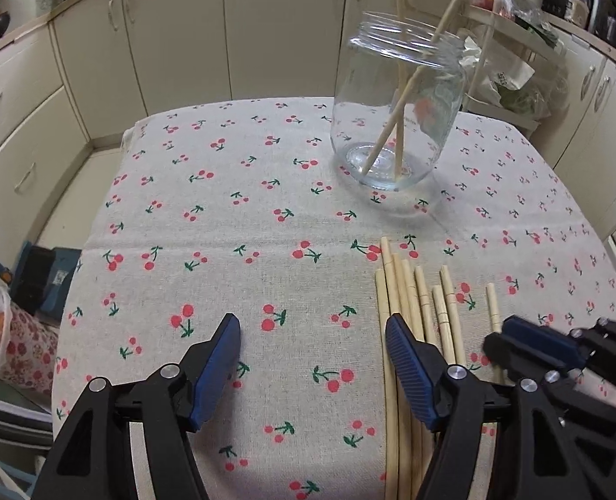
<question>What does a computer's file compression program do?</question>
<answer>It makes files smaller so they take up less storage space and are quicker to send.</answer>
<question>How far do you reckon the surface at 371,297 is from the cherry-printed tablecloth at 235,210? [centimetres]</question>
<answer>The distance is about 10.0 centimetres.</answer>
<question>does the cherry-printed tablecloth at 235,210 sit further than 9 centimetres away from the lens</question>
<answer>yes</answer>
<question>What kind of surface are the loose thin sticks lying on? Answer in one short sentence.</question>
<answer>They are lying on a table covered with a white cloth patterned with red cherries.</answer>
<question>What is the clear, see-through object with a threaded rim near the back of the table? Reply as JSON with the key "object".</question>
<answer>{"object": "glass jar"}</answer>
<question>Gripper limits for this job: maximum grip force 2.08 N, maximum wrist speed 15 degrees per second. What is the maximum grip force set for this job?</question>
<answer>The maximum grip force is 2.08 N.</answer>
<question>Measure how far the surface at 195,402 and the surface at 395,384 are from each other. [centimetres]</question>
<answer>Just about 9.0 centimetres.</answer>
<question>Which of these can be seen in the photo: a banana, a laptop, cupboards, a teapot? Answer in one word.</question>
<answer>Cupboards</answer>
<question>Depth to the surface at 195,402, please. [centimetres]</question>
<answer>Its depth is about 6.7 centimetres.</answer>
